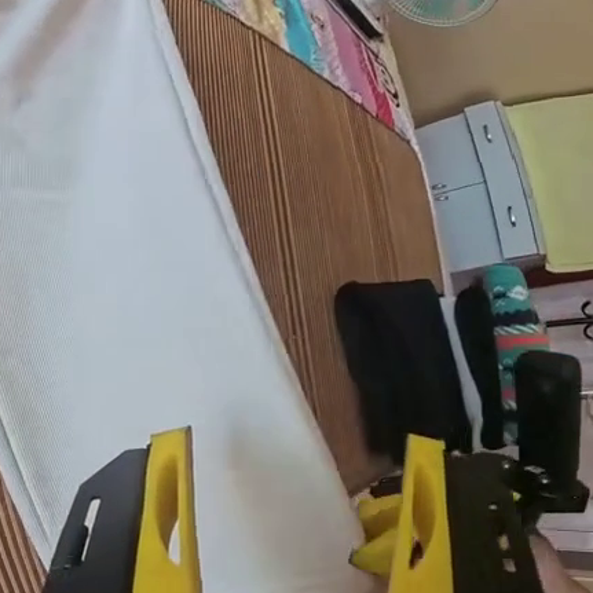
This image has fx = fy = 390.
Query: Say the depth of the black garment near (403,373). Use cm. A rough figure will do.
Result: About 54 cm
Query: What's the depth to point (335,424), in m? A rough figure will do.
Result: About 0.49 m
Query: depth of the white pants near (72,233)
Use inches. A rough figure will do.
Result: About 11 in
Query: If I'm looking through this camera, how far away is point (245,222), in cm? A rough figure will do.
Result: About 47 cm
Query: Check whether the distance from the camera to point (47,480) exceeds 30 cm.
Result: Nope
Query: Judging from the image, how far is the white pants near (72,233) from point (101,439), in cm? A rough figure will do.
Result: About 16 cm
